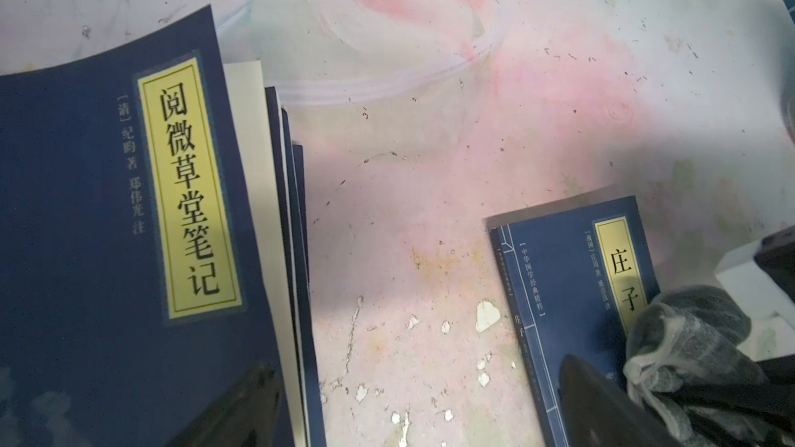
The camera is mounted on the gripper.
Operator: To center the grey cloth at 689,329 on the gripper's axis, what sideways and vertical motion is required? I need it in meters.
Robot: Move the gripper 0.165 meters to the right and 0.069 meters down.
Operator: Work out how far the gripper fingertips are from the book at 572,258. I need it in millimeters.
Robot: Something like 174 millimeters.
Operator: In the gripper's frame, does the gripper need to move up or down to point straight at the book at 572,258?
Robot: In the end effector's frame, pointing straight at the book at 572,258 requires the gripper to move down.
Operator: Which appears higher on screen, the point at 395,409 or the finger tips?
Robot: In the picture, the finger tips appear higher than the point at 395,409.
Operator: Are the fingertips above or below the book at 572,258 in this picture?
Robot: The fingertips appear below the book at 572,258 in the picture.
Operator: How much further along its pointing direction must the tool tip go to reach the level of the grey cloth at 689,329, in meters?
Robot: 0.070 meters along the approach axis.
